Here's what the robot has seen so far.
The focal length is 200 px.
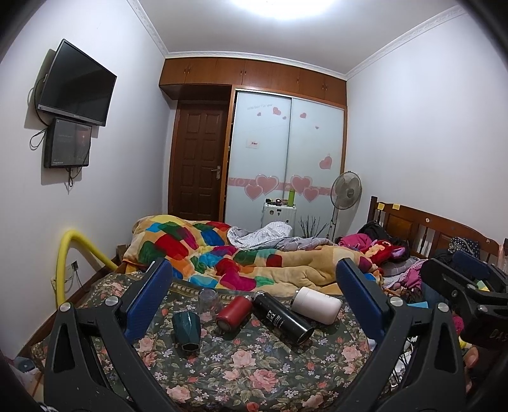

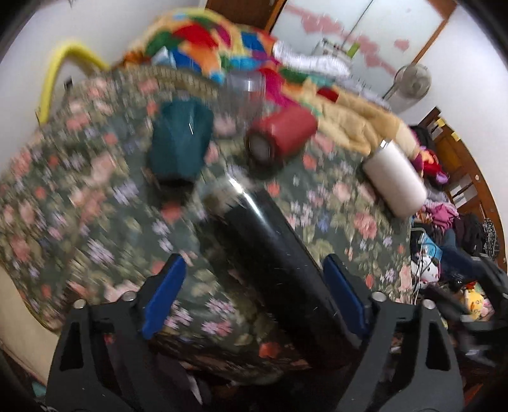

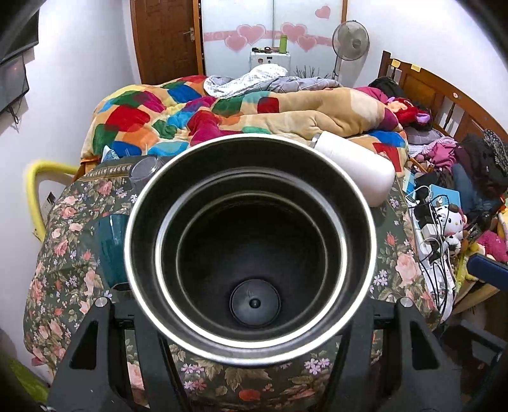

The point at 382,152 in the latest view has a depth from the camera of 0.4m.
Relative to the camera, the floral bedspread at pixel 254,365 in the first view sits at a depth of 0.3m.
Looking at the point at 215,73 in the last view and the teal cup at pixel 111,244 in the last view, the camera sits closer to the teal cup at pixel 111,244 in the last view.
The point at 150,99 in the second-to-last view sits 0.3m from the camera.
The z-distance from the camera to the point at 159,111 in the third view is 0.7m.
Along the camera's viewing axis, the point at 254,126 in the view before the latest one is 0.2m out.
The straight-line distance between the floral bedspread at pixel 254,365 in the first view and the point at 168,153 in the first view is 3.0m.
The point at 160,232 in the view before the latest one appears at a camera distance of 0.2m.
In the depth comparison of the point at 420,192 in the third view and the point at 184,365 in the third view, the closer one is the point at 184,365 in the third view.
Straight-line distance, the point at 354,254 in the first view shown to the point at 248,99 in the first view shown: 2.1m.
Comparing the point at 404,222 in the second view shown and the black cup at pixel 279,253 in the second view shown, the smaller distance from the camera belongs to the black cup at pixel 279,253 in the second view shown.
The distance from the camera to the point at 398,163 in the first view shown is 1.3m.
